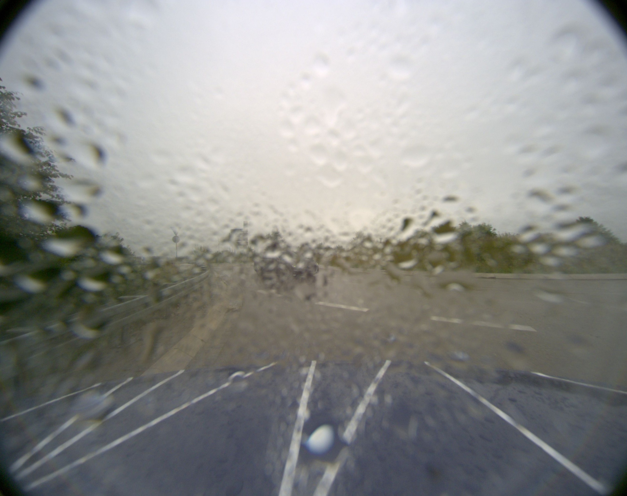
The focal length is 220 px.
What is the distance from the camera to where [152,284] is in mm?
11011

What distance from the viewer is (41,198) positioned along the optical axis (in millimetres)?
5397

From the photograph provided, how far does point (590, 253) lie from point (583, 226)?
98.5 ft

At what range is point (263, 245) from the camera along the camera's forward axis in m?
42.9

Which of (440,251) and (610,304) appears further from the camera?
(440,251)

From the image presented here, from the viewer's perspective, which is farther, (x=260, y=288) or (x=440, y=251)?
(x=440, y=251)

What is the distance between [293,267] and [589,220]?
44.6 metres

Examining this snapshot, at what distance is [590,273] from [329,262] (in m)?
14.8

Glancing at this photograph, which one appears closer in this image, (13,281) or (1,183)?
(1,183)

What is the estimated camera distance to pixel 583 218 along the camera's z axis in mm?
31610

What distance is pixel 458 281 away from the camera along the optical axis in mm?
9457

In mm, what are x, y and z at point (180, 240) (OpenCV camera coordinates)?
(-11655, -874, 19069)

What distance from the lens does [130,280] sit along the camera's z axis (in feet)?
32.1

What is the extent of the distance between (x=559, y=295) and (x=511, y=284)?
79.6 inches

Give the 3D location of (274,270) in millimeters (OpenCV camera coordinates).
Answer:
(-2128, 1054, 11629)

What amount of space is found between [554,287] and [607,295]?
1.19m

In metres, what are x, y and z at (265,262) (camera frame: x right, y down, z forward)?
(-2.76, 0.69, 12.43)

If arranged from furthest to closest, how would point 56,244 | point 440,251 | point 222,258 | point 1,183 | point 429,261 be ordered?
point 222,258, point 440,251, point 429,261, point 56,244, point 1,183

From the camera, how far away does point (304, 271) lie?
420 inches

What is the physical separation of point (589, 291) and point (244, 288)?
11.7 metres

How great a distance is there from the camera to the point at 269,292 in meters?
8.42

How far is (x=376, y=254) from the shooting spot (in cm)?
1686

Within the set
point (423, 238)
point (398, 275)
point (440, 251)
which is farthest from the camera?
point (423, 238)
